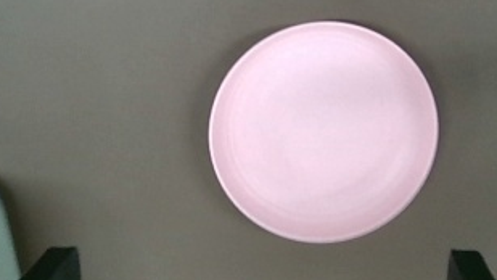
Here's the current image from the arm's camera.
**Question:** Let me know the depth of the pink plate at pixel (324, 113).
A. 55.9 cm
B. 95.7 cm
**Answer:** A

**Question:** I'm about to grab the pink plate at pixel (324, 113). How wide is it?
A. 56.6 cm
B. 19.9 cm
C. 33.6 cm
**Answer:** B

